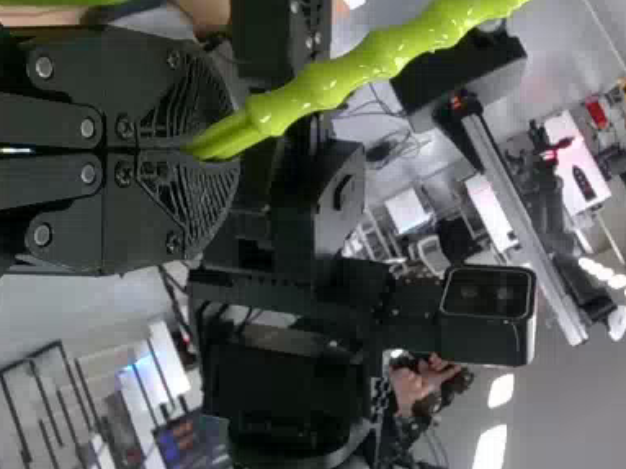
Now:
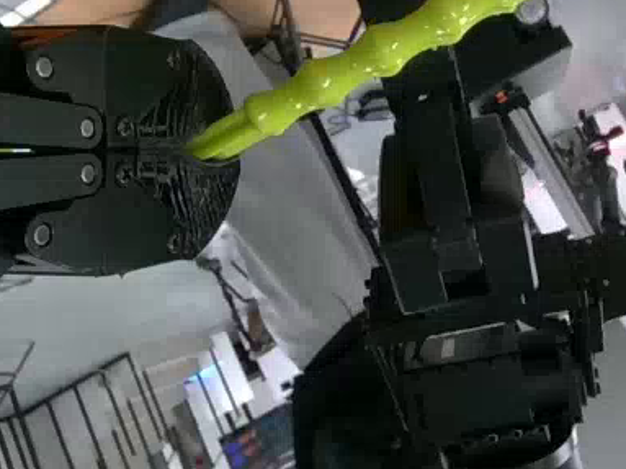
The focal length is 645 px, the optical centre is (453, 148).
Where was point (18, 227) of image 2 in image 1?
on the gripper
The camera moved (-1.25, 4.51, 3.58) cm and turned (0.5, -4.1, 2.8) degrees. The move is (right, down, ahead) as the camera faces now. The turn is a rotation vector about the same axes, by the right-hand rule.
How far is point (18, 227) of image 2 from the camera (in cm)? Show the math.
Same point in image 1: it moves with the camera, so can't triangulate
Depth by eye ≈ 12.9 cm
